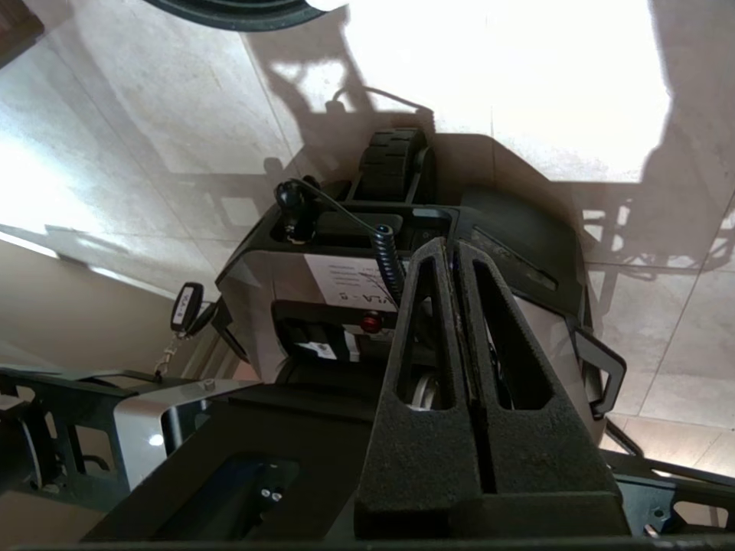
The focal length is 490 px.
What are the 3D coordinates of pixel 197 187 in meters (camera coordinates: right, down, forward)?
(-0.305, -0.159, 0.931)

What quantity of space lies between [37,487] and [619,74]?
30.55 inches

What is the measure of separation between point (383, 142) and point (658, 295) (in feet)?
1.667

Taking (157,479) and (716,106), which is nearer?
(157,479)

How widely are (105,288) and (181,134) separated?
66.9cm

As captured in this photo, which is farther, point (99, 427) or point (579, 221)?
point (579, 221)

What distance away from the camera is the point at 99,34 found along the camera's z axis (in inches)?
28.65

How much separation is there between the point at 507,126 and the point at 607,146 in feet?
0.425

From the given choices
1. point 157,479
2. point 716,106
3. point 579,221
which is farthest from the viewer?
point 579,221

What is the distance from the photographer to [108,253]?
1.230 m

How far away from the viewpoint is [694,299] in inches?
29.53

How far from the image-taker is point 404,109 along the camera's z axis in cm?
66.6

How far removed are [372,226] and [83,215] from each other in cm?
86.7

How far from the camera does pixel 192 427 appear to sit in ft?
1.610

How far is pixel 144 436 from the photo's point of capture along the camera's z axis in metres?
0.496

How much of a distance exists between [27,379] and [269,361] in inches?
12.77

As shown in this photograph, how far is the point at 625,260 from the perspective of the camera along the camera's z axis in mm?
743

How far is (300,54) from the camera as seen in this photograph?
0.648m

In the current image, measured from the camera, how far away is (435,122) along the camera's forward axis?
26.25 inches

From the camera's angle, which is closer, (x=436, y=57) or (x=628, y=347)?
(x=436, y=57)

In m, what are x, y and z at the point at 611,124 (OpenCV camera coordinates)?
(0.297, -0.184, 0.584)

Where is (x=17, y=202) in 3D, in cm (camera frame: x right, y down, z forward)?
(-77.1, -16.1, 116.7)

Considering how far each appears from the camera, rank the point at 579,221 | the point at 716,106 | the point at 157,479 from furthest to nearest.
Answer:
1. the point at 579,221
2. the point at 716,106
3. the point at 157,479
